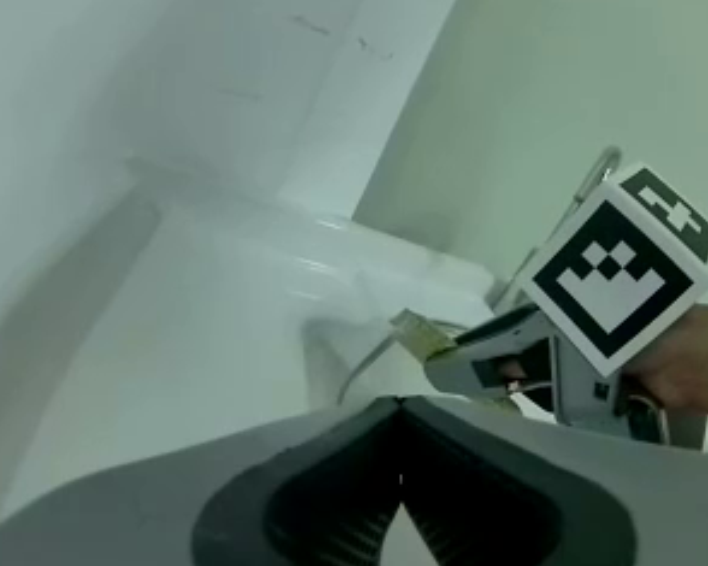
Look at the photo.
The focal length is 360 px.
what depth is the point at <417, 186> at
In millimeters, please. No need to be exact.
582

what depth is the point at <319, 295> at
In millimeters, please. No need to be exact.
381

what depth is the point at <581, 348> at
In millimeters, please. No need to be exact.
152

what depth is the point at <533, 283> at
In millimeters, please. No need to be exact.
163

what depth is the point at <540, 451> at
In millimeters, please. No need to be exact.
75

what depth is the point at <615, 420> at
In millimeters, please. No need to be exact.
157

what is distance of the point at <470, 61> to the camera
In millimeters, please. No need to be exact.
492

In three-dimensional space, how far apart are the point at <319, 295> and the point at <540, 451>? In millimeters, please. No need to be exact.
317

